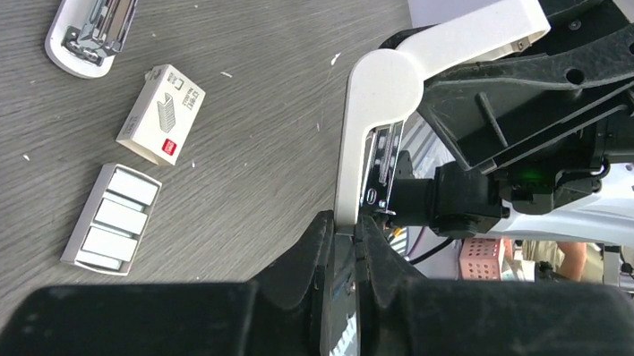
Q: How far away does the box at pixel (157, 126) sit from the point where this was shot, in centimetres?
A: ~22.5cm.
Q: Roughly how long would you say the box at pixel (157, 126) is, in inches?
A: ~2.2in.
